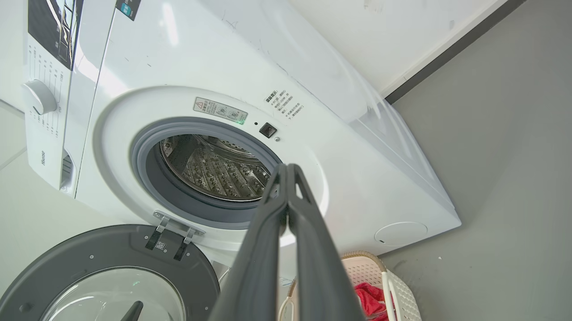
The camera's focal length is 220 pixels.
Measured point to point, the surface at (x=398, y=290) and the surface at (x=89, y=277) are 25 in apart.
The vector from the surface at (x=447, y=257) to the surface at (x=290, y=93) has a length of 20 in.
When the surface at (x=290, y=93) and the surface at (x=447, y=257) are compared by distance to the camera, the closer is the surface at (x=290, y=93).
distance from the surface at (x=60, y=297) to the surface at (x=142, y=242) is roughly 7 in
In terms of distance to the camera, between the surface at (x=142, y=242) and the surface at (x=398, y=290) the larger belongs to the surface at (x=142, y=242).
